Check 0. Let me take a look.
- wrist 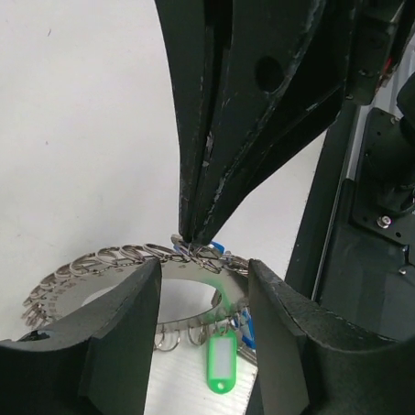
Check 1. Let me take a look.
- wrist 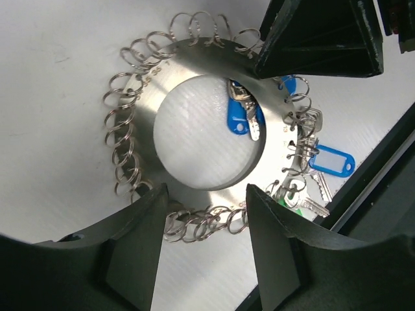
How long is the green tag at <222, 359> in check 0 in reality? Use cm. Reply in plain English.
I'd put the green tag at <222, 359> in check 0 at 4.4 cm.
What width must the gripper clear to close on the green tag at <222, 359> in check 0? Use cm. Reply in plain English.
Probably around 2.4 cm.
